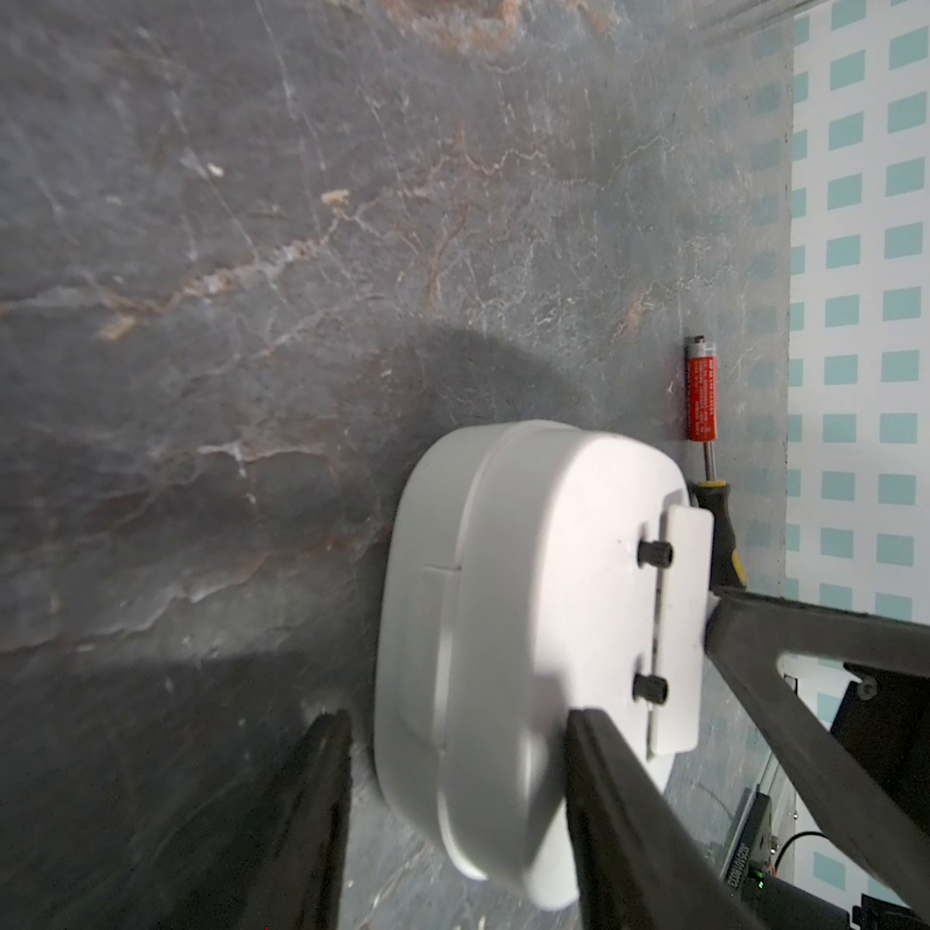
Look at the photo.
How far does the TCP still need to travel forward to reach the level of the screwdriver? Approx. 0.177 m.
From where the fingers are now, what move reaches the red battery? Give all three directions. Right 0.128 m, then up 0.009 m, then forward 0.198 m.
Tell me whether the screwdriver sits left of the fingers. No.
